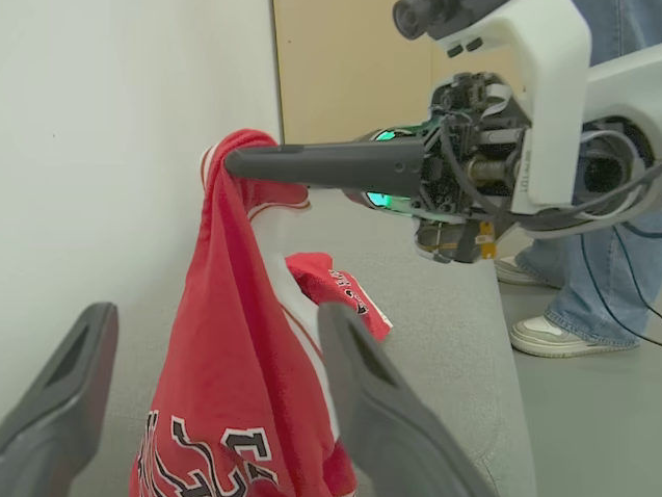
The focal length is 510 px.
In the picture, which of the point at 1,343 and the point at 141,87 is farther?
the point at 141,87

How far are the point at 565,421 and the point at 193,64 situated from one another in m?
1.275

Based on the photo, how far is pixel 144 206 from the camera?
1198 millimetres

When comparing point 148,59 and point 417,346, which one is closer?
point 417,346

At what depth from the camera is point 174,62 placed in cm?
134.8

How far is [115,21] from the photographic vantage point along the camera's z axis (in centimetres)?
109.8

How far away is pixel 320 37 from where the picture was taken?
7.471 ft

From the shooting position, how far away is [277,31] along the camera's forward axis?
7.393ft

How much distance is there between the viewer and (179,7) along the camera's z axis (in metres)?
1.375

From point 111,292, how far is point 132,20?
2.141 ft

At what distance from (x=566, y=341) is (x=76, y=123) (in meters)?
1.166

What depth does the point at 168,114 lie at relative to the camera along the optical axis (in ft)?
4.309

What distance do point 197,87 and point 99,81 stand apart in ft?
1.515

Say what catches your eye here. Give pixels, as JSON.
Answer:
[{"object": "jersey", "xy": [228, 425]}]

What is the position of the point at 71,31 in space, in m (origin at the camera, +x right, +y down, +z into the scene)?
(-0.516, -0.440, 0.954)

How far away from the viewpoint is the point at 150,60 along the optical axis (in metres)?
1.230

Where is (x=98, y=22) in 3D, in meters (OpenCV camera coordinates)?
(-0.498, -0.493, 1.039)
